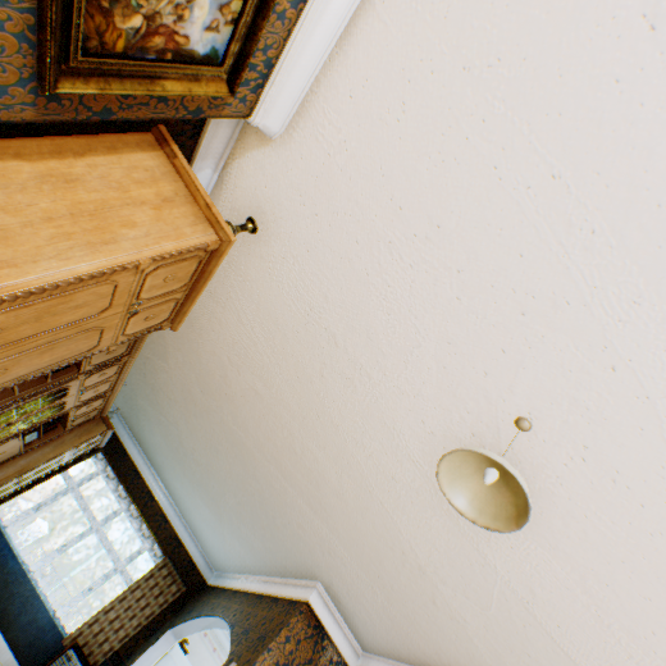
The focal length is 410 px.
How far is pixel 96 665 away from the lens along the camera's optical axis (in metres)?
6.91

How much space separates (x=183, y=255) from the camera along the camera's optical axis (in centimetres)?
262

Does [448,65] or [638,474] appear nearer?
[448,65]

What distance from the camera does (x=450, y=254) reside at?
243 centimetres

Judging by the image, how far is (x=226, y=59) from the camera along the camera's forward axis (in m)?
2.16

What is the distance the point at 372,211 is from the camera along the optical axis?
2673 millimetres

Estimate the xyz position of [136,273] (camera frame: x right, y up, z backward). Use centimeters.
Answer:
(-118, 36, -247)

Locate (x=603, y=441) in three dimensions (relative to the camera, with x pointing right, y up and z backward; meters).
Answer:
(1.50, -0.60, -2.24)

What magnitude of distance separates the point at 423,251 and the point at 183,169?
5.42ft

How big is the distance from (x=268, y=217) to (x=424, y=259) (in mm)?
1440

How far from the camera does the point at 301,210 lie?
3.08m

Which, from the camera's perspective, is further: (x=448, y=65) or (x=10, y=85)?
(x=448, y=65)

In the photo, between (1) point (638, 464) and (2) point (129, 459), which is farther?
(2) point (129, 459)

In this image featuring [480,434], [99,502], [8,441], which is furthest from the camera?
[99,502]

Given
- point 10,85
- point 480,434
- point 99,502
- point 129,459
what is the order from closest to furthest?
point 10,85
point 480,434
point 129,459
point 99,502

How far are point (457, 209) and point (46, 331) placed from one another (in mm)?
2508

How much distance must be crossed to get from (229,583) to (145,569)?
74.0 meters

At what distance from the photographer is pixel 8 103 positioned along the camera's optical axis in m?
1.77

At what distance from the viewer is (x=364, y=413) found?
3483 millimetres

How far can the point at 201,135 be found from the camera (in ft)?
10.4

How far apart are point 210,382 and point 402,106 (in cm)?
399

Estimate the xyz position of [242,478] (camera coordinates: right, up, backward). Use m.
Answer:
(-1.25, -2.02, -5.71)

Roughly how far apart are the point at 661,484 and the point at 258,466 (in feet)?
13.8
